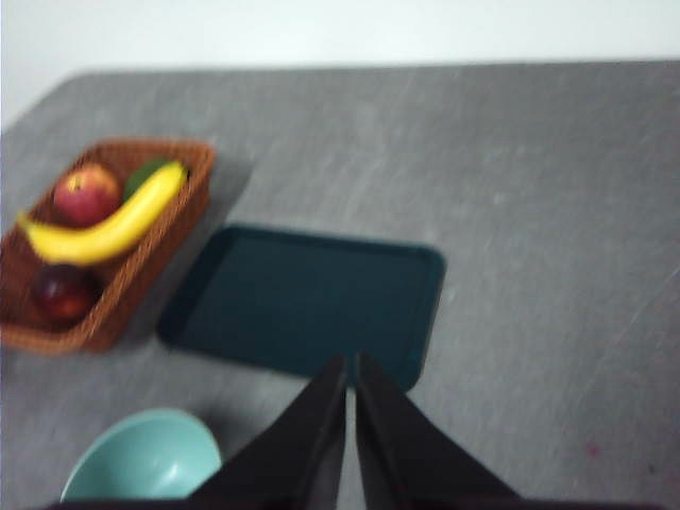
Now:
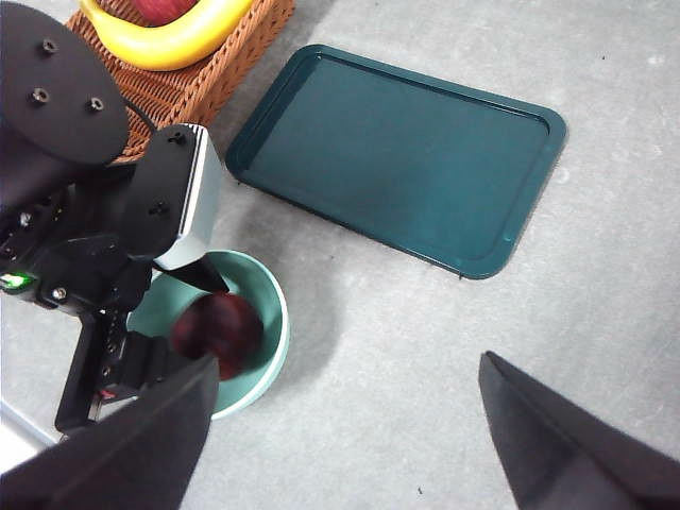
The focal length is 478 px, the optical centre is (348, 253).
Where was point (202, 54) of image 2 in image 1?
[128, 248]
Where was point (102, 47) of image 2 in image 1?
[35, 254]
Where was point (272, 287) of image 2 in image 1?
[205, 442]
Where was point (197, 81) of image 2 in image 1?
[123, 271]
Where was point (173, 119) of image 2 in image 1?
[103, 306]
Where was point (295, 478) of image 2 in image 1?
out of view
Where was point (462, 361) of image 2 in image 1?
hidden
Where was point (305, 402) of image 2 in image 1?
out of view
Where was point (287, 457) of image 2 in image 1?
out of view
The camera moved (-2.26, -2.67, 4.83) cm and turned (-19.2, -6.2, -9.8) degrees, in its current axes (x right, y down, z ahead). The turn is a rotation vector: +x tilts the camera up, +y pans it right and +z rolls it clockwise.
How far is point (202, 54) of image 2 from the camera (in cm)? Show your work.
Match in image 1: (128, 248)
Lens distortion: small
Without the rotation = (128, 248) rotated by (19.2, 6.2, 9.8) degrees = (193, 50)
Parallax in x = 193 - 202 = -9 px, too small to triangulate
Depth: about 46.4 cm
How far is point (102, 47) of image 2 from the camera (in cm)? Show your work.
Match in image 1: (35, 254)
Lens distortion: small
Without the rotation = (35, 254) rotated by (19.2, 6.2, 9.8) degrees = (103, 42)
Parallax in y = 42 - 47 = -5 px, too small to triangulate
Depth: about 48.9 cm
